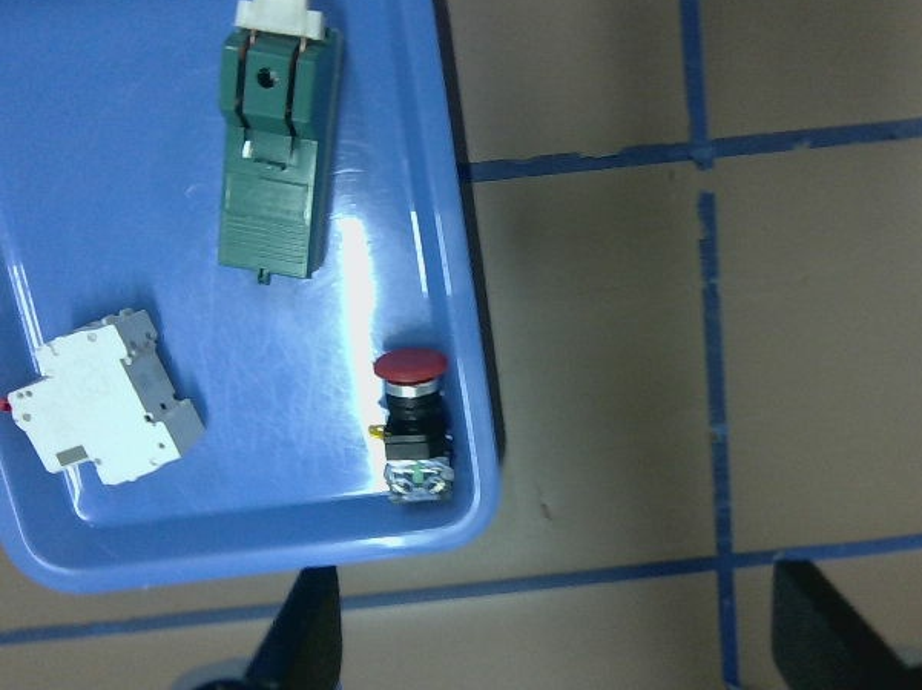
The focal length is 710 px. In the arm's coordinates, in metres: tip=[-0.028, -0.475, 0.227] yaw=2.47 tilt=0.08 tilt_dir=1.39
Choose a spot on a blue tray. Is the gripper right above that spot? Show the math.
Blue tray: pixel (114, 129)
Going straight down, the gripper lands at: (504, 352)
Gap right in the picture ≈ -0.193 m
Gap up in the picture ≈ 0.120 m
Picture right, in the arm's axes = (cos(yaw), sin(yaw)) = (cos(2.47), sin(2.47)) = (-0.783, 0.622)
Picture up, in the arm's axes = (-sin(yaw), cos(yaw)) = (-0.622, -0.783)
Move = gap right × picture right + gap up × picture up = -0.193 × (-0.783, 0.622) + 0.120 × (-0.622, -0.783) = (0.076, -0.214) m
Target = tip + move = (-0.028, -0.475) + (0.076, -0.214) = (0.048, -0.689) m
Distance to move = √(0.076² + (-0.214)²) = 0.227 m
Lined up (within 0.02 m)? 0.227 ≥ 0.02, so no
